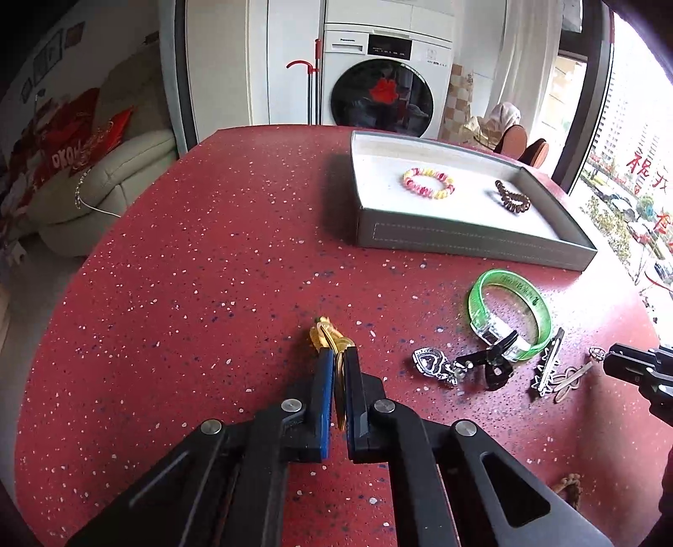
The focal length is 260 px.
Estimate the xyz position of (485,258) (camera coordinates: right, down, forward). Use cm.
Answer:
(13.2, -2.6, 20.7)

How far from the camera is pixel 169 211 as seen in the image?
0.780ft

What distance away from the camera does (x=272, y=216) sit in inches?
8.98

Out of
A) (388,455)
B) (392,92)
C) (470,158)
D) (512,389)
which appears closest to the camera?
(388,455)

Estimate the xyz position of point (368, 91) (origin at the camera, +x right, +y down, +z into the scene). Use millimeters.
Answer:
(134, -909, 943)

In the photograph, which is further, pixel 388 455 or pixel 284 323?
pixel 284 323

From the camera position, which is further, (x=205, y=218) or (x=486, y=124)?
(x=486, y=124)

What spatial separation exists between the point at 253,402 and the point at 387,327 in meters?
0.09

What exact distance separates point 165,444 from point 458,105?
154.0 cm

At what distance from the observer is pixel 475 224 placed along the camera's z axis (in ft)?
0.58

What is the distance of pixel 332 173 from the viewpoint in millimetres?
290

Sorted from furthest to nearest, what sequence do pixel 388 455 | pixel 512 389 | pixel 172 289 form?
pixel 172 289 → pixel 512 389 → pixel 388 455

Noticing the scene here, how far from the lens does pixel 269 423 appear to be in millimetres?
66

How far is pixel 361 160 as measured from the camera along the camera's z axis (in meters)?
0.32

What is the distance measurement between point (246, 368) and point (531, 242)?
0.817 feet

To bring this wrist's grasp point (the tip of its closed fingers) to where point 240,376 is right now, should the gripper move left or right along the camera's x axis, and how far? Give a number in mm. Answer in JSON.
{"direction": "left", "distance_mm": 55}

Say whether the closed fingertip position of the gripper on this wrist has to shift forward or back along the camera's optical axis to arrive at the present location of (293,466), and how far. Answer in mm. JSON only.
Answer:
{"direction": "back", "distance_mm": 27}

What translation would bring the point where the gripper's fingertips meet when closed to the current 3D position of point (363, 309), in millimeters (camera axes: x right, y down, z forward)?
(16, -21, 37)

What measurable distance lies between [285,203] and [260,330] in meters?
0.14

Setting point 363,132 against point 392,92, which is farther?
point 392,92

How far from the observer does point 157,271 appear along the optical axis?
0.18 meters

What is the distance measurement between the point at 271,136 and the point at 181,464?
0.47m

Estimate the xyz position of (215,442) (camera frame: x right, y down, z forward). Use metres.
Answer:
(-0.034, 0.042, 0.056)

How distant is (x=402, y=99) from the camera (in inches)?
37.81

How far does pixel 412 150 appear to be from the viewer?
1.054 ft

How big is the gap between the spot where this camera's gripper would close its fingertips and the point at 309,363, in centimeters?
2.1

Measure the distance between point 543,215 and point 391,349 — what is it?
0.33 m
